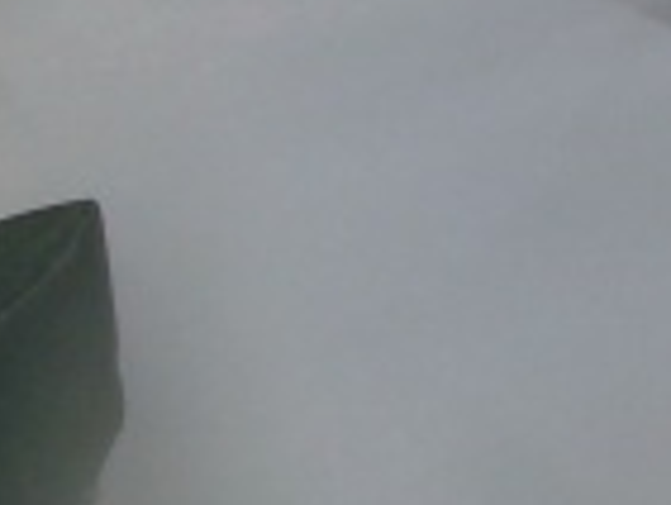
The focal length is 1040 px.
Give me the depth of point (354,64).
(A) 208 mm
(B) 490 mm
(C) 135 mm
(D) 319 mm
D
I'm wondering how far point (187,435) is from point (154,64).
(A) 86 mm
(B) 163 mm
B
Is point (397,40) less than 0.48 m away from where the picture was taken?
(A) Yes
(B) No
A
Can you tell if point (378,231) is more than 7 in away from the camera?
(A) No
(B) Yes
B
